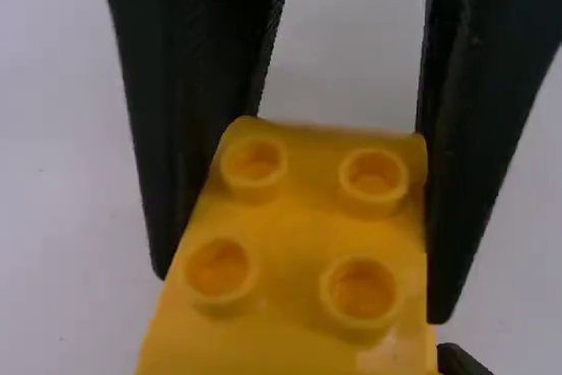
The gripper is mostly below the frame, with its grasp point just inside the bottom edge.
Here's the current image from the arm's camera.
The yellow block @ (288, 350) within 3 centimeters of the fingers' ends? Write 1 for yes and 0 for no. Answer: 0
